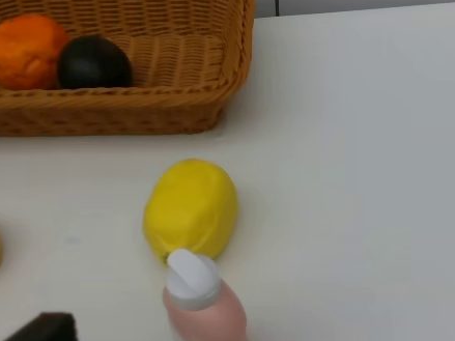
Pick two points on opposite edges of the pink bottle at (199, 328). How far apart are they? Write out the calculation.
Actual size: about 4.3 cm
Edges: (173, 336), (245, 316)
Apparent size = sqrt((245 - 173)^2 + (336 - 316)^2) = 75 px
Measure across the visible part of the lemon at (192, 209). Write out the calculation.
Actual size: about 6.8 cm
Edges: (145, 215), (237, 204)
Apparent size = sqrt((237 - 145)^2 + (215 - 204)^2) = 93 px
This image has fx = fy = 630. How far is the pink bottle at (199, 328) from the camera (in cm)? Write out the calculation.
Distance = focal length * actual size / apparent size = 630 * 4.3 / 75 = 36.1 cm
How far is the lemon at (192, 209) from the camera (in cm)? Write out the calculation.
Distance = focal length * actual size / apparent size = 630 * 6.8 / 93 = 46.1 cm
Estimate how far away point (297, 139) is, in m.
0.555
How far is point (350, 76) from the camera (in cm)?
61.1
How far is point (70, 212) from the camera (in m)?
0.506
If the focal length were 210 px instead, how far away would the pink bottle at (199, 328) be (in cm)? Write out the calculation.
Distance = focal length * actual size / apparent size = 210 * 4.3 / 75 = 12.0 cm
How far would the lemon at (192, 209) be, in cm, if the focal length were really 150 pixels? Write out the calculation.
Distance = focal length * actual size / apparent size = 150 * 6.8 / 93 = 11.0 cm
